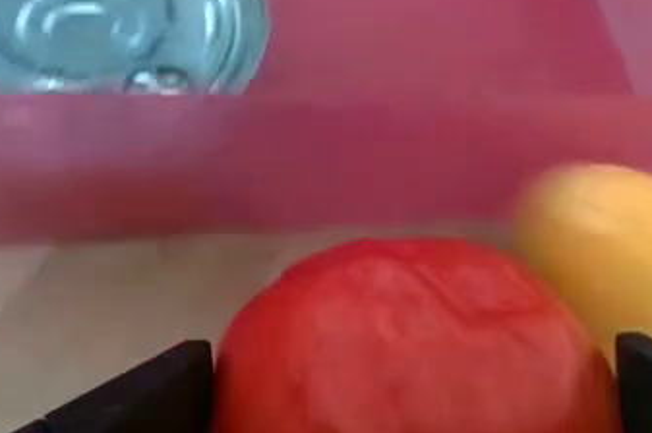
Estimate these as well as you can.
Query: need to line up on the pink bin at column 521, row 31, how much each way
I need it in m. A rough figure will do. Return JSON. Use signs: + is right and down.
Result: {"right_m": 0.04, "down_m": -0.05}
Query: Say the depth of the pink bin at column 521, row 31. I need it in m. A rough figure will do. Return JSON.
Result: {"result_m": 0.19}
